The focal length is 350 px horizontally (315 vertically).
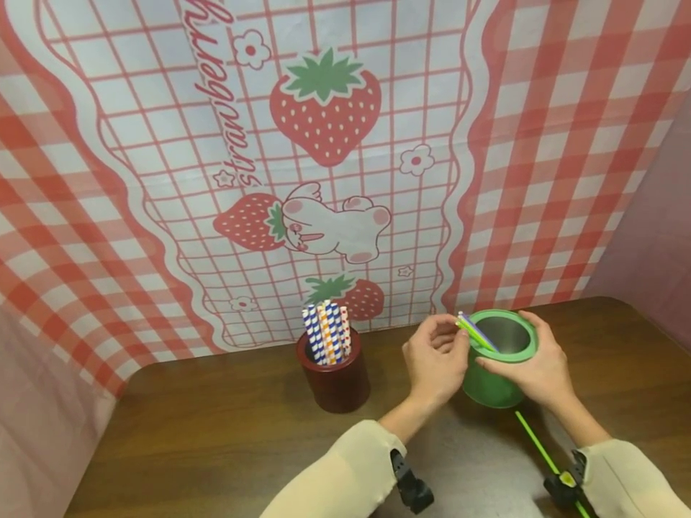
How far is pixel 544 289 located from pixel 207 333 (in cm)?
66.0

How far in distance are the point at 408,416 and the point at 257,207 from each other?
34.8cm

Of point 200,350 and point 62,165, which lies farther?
point 200,350

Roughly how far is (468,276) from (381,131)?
13.60 inches

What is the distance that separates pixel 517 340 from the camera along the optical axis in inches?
20.84

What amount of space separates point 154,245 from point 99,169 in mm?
139

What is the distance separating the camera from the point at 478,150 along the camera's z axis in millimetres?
465

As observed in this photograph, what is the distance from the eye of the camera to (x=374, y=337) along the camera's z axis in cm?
70.4

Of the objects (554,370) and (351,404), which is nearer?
(554,370)

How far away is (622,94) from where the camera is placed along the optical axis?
1.494 feet

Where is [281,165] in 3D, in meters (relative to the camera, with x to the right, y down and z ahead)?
(-0.082, -0.130, 0.436)

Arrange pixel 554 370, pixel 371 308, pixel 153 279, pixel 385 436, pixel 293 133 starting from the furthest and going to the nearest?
pixel 371 308 > pixel 153 279 > pixel 554 370 > pixel 293 133 > pixel 385 436

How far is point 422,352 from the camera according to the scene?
434mm

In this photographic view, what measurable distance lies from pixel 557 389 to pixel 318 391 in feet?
1.09

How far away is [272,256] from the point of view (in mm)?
547

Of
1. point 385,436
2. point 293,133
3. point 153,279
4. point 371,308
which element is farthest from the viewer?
point 371,308

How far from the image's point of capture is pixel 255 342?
0.70m

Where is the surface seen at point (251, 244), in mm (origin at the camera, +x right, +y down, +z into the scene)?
(-143, -24, 521)

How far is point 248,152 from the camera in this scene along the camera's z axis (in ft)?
1.39

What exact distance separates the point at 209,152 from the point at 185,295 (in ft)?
0.94

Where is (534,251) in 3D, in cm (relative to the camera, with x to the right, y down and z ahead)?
(32.5, -1.4, 62.0)

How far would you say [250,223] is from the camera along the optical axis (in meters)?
0.50

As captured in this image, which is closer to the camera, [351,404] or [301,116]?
[301,116]
